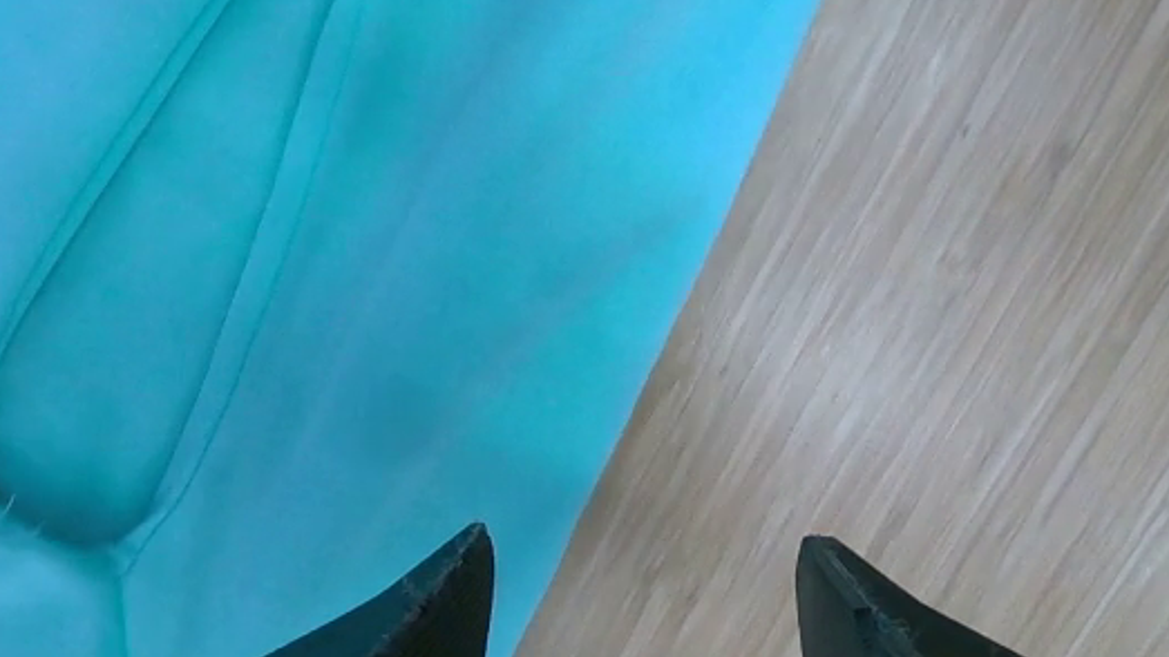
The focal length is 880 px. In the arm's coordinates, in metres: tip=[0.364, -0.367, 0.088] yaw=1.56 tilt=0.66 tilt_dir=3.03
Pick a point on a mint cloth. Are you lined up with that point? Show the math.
Mint cloth: pixel (343, 188)
Going straight down, the gripper lands at: (631, 449)
Gap right in the image ≈ -0.063 m
Gap up in the image ≈ 0.061 m
Image right, in the arm's axes = (cos(yaw), sin(yaw)) = (cos(1.56), sin(1.56)) = (0.011, 1.000)
Image up, in the arm's axes = (-sin(yaw), cos(yaw)) = (-1.000, 0.011)
Move = gap right · image right + gap up · image up = -0.063 · (0.011, 1.000) + 0.061 · (-1.000, 0.011) = (-0.062, -0.062) m
New position = tip + move = (0.364, -0.367) + (-0.062, -0.062) = (0.302, -0.429) m
Length of the move = √((-0.062)² + (-0.062)²) = 0.088 m
Lined up (within 0.02 m)? 0.088 ≥ 0.02, so no
